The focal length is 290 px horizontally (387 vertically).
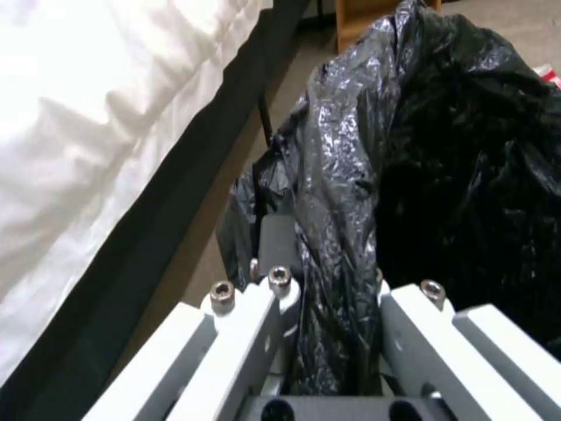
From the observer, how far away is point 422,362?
72 millimetres

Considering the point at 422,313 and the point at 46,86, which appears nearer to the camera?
the point at 422,313

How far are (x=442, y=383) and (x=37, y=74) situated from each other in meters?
0.251

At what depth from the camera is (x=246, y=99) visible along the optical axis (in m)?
0.634

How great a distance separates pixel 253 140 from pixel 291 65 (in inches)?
19.82

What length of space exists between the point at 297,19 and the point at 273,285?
1.053m

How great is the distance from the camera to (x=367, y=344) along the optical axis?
0.088 metres

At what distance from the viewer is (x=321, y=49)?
4.471ft

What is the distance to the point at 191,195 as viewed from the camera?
45.1 centimetres

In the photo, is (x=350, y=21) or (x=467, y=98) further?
(x=350, y=21)

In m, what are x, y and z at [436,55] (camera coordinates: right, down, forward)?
(0.080, -0.059, 0.145)

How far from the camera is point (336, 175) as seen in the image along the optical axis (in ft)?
0.331

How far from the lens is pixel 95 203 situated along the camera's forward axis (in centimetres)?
24.7

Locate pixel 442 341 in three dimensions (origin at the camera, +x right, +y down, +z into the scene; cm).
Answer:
(3.9, 2.4, 6.9)

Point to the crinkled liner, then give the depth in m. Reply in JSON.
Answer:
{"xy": [350, 175], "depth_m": 0.100}

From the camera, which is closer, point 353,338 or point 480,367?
point 480,367

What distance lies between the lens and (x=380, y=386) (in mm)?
91

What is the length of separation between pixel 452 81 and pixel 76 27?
0.254 metres
